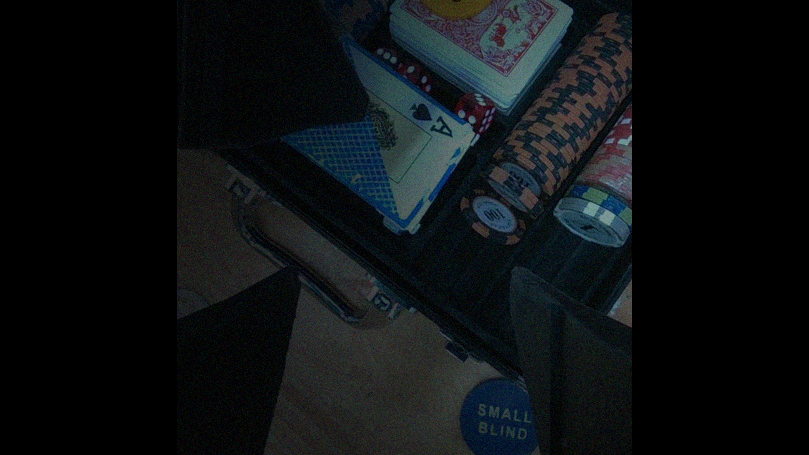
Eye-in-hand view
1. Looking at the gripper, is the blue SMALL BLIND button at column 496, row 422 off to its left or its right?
right
